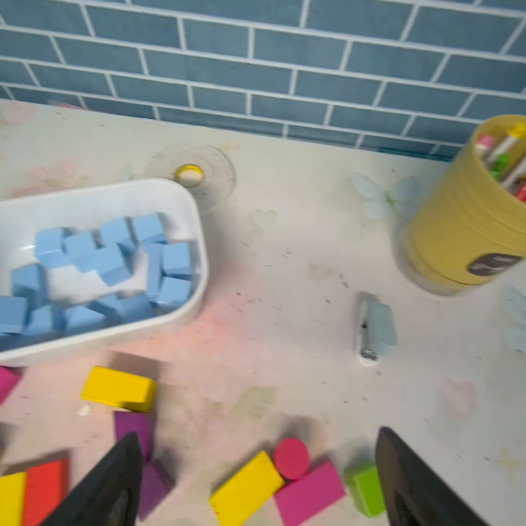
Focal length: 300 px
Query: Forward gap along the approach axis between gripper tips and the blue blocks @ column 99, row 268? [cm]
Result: 23.5 cm
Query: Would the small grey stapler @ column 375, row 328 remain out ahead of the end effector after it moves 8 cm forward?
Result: yes
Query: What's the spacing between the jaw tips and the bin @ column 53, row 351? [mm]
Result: 254 mm
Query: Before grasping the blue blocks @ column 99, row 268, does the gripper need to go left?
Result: yes
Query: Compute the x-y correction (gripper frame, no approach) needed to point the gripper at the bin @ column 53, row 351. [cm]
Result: 18.4 cm to the left and 9.3 cm down
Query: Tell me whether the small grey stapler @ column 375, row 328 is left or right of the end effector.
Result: right
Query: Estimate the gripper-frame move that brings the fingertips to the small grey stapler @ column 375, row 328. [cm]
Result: 12.5 cm to the right, 9.5 cm down and 18.6 cm forward
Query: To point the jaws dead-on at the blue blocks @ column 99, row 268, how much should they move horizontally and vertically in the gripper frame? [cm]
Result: 17.3 cm to the left and 5.7 cm down
